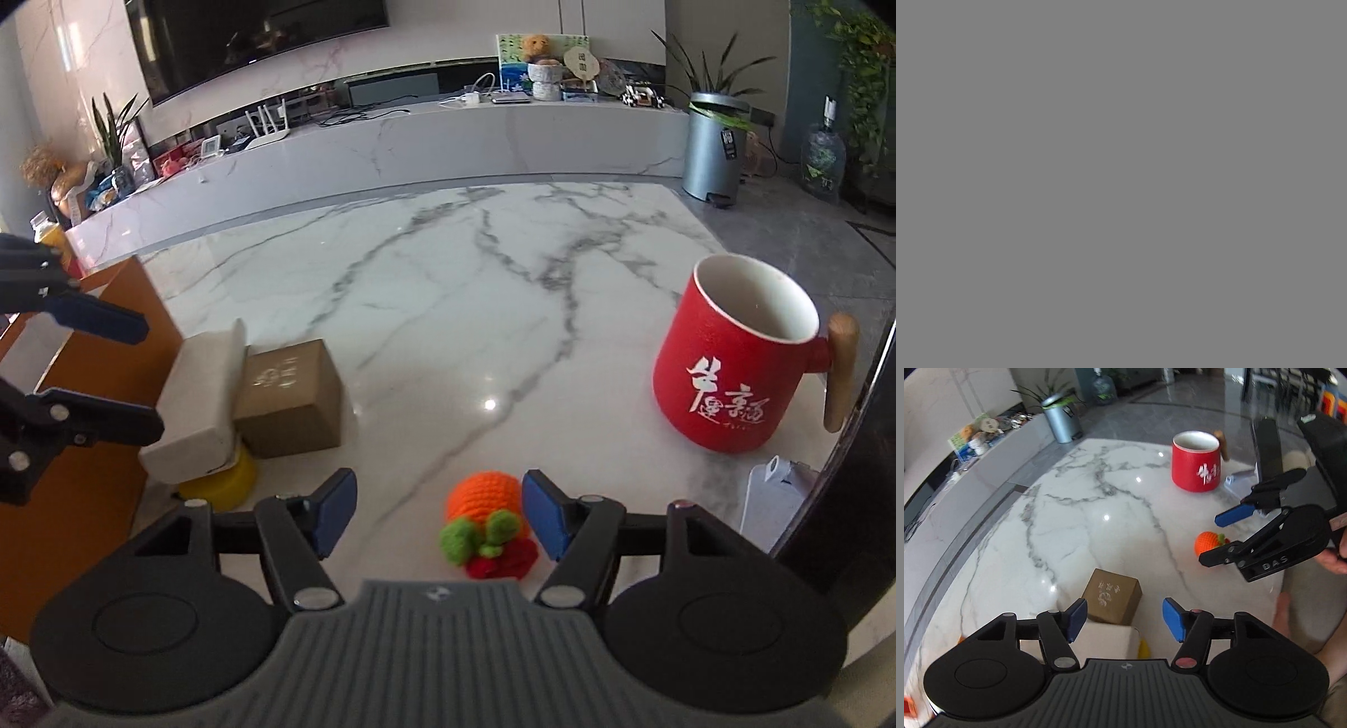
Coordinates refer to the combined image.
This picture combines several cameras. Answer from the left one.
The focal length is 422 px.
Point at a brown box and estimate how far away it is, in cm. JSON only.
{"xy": [291, 399], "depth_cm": 23.0}
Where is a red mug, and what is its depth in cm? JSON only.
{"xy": [738, 364], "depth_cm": 16.7}
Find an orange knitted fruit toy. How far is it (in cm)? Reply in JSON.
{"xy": [485, 503], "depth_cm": 17.6}
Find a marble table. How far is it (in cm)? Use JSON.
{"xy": [475, 280], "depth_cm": 36.1}
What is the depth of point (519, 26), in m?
1.248
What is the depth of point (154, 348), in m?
0.287
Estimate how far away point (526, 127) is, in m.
1.400
